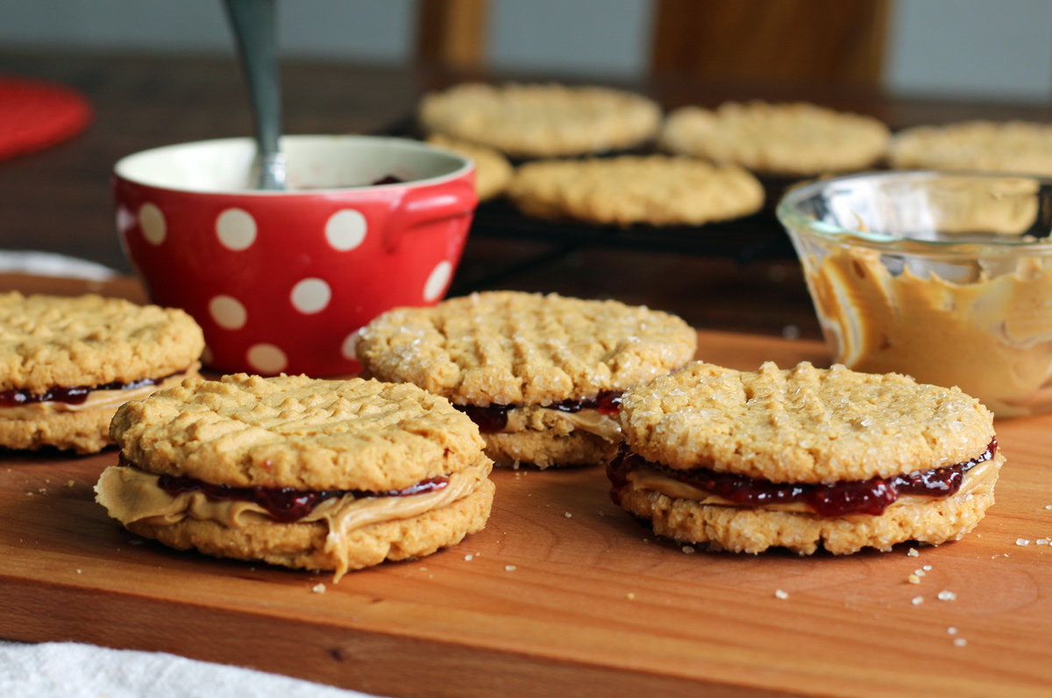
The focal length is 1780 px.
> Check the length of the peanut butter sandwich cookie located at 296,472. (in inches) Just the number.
2.7
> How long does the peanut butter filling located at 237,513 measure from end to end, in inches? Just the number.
2.6
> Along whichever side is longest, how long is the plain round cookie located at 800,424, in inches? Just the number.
2.8
